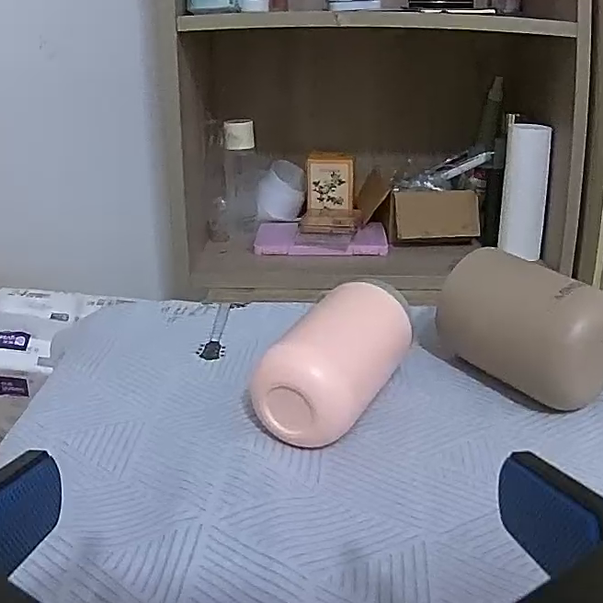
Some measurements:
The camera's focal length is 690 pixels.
For the taupe cup located at x=529, y=329 to get to the pink cup located at x=329, y=363, it must be dragged across the image to the left.
To reach the white patterned cloth located at x=266, y=538, the taupe cup located at x=529, y=329 would have to move horizontally in the image, toward the left.
Looking at the image, the white patterned cloth located at x=266, y=538 is positioned relative to the taupe cup located at x=529, y=329 in this vertical direction: down.
